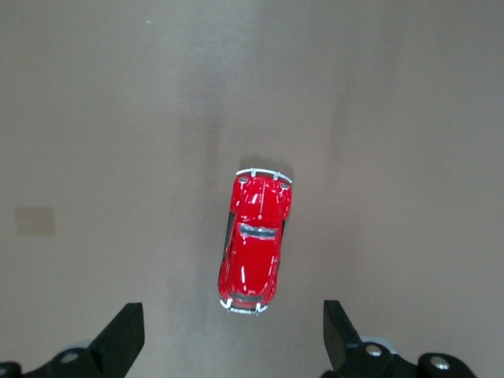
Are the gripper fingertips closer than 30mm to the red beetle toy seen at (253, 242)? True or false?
False.
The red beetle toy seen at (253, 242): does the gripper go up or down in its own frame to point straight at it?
Up.
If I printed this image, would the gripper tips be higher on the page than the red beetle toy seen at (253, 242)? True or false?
False.
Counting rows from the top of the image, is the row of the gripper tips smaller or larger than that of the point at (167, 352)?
Smaller.
